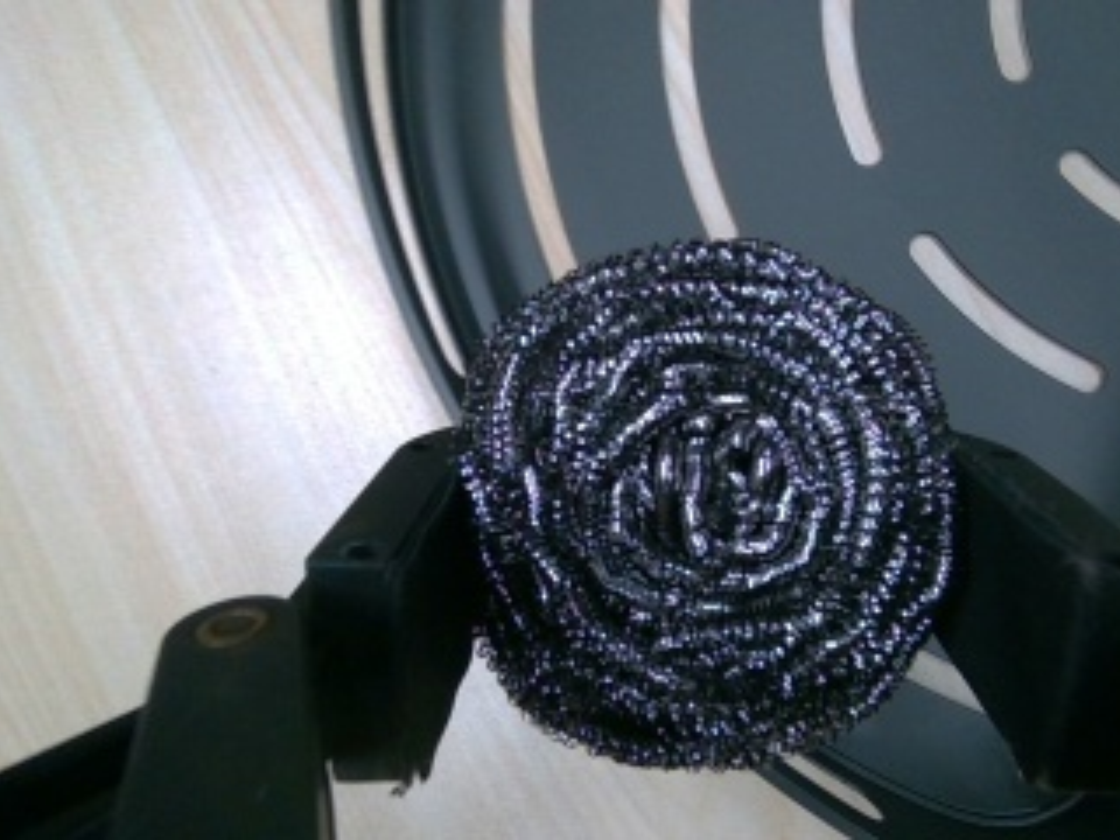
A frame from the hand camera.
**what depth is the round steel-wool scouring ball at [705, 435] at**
It's roughly 7.9 centimeters from the lens.

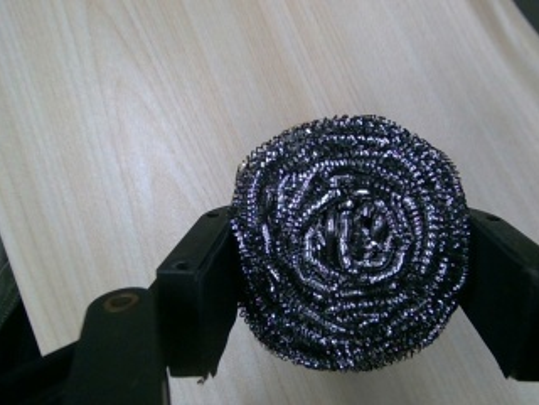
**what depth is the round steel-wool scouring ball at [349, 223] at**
It's roughly 7.9 centimeters from the lens.

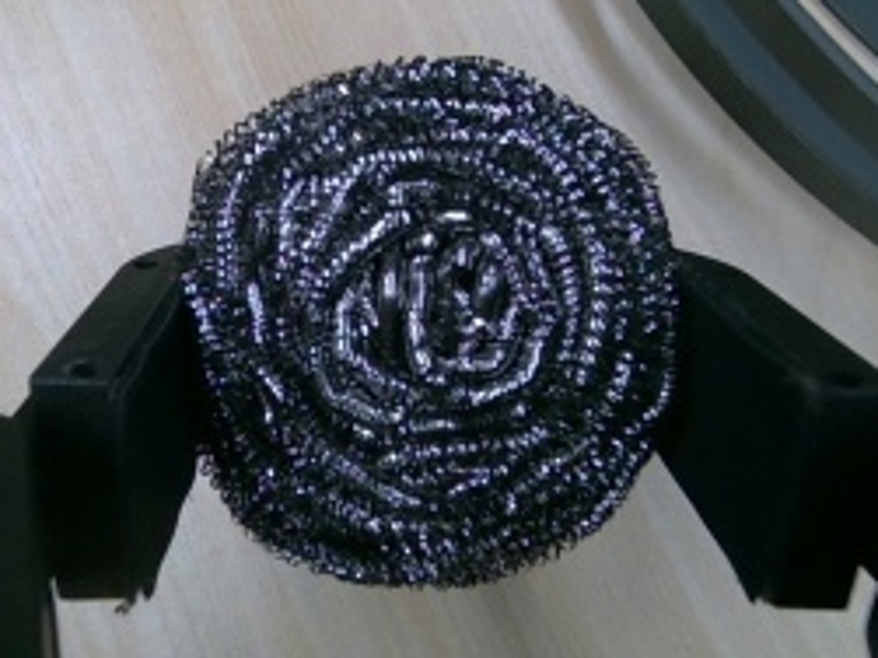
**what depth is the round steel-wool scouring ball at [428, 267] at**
It's roughly 7.9 centimeters from the lens.

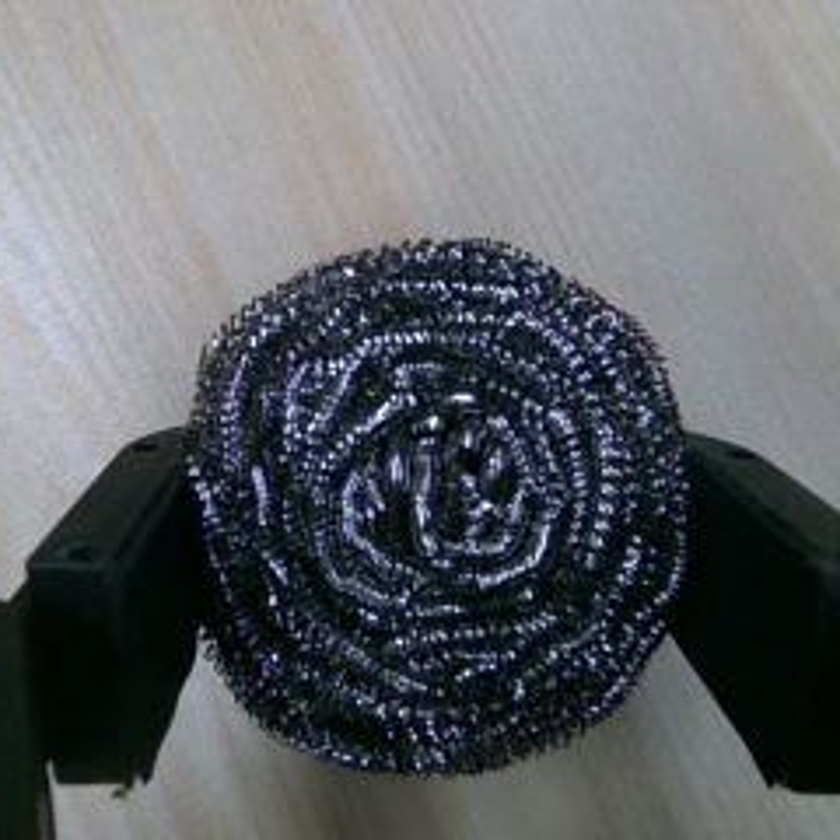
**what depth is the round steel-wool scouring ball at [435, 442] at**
It's roughly 7.7 centimeters from the lens.

